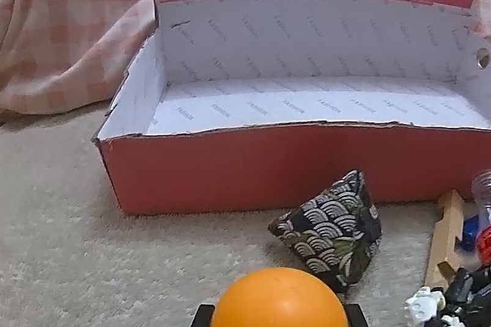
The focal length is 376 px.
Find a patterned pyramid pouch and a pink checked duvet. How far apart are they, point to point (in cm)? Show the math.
Patterned pyramid pouch: at (331, 229), depth ≈ 15.0 cm
Pink checked duvet: at (24, 9), depth ≈ 22.3 cm
Difference in the image plane ≈ 29.0 cm
Depth difference = 22.3 - 15.0 = 7.3 cm
Total distance = sqrt(difference in the image plane^2 + depth difference^2) = sqrt(29.0^2 + 7.3^2) = 29.9 cm
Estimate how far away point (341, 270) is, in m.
0.15
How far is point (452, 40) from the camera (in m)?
0.30
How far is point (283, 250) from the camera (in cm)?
17.9
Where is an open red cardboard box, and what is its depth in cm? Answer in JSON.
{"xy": [331, 168], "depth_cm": 18.2}
